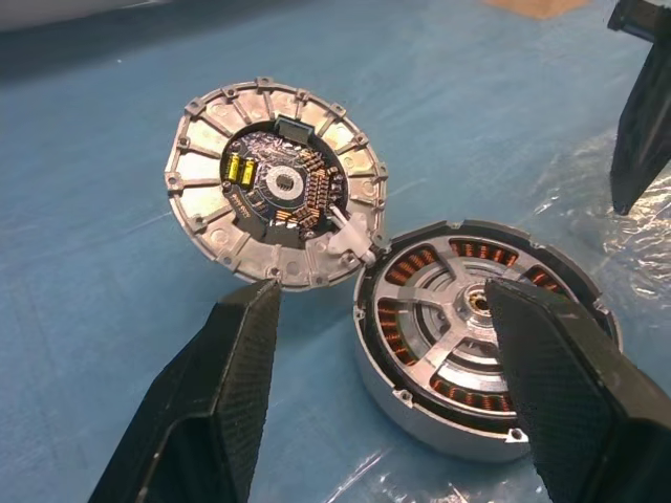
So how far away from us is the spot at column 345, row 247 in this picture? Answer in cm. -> Its depth is about 16.4 cm.
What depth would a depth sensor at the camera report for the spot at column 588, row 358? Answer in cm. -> Around 6.6 cm.
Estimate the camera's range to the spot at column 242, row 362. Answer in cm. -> 7.5 cm or so.
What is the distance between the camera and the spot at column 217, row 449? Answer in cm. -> Estimated at 6.4 cm.
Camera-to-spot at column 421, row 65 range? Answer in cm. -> I'd estimate 37.8 cm.
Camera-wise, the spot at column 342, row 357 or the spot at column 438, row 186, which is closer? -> Going with the spot at column 342, row 357.
